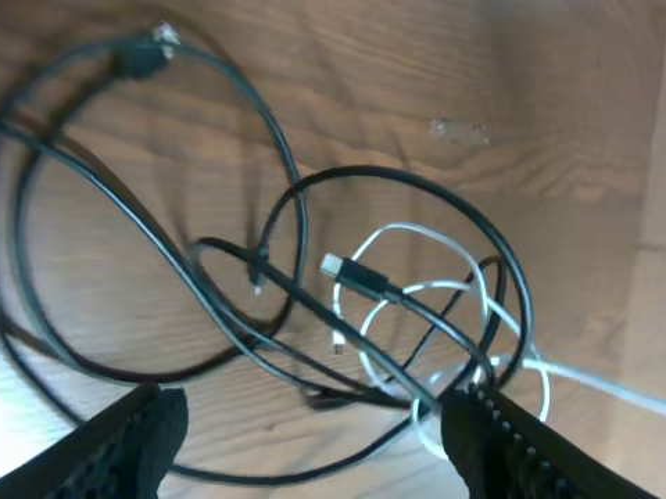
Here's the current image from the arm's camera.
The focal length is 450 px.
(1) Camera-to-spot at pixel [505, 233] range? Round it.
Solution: 0.45 metres
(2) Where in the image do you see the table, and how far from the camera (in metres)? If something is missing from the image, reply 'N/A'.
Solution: [564, 83], 0.48 metres
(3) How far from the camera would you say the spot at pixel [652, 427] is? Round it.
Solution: 0.72 metres
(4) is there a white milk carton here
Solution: no
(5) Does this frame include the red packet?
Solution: no
